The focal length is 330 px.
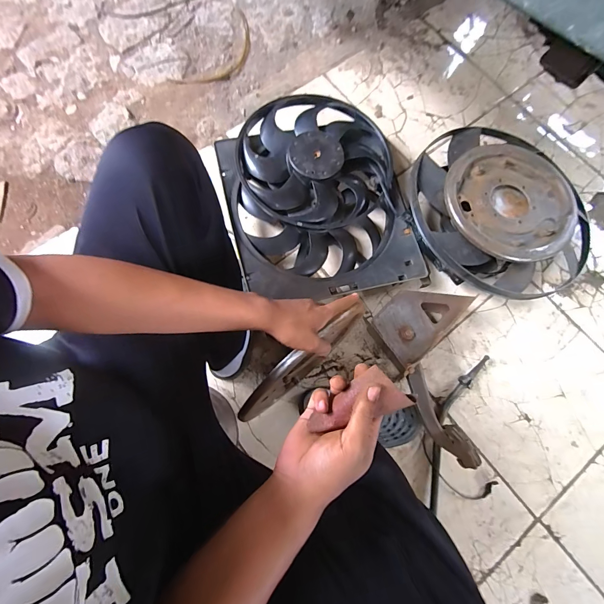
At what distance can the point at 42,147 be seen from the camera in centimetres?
84.6

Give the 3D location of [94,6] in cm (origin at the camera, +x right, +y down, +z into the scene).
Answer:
(-62.6, -89.1, 98.5)

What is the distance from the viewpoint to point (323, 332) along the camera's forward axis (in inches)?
18.89

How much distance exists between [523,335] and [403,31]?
948mm

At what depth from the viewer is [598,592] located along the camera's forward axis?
2.118 feet

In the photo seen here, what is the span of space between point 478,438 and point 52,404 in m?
0.78

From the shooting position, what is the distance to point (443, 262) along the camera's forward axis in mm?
741

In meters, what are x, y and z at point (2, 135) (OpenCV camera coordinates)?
(-0.770, -0.428, 0.839)

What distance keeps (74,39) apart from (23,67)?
163 millimetres

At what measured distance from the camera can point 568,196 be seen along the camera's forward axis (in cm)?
73.9

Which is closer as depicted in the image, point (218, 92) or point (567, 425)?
point (567, 425)

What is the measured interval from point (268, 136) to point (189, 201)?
1.516 ft

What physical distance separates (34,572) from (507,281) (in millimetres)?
824

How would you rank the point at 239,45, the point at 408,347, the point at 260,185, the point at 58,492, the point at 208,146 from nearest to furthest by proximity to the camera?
the point at 58,492 < the point at 408,347 < the point at 260,185 < the point at 208,146 < the point at 239,45

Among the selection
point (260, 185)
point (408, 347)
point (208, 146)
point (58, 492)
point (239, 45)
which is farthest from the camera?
point (239, 45)

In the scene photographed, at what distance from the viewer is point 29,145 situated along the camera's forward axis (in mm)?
844

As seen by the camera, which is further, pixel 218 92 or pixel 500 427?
pixel 218 92

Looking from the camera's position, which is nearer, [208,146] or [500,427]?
[500,427]

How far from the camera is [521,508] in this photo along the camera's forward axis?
686 mm

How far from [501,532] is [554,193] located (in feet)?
2.44

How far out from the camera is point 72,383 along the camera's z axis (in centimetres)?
29.0

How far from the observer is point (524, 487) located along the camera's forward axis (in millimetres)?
698

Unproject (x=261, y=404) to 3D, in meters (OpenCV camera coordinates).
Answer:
(-0.078, 0.199, 0.632)
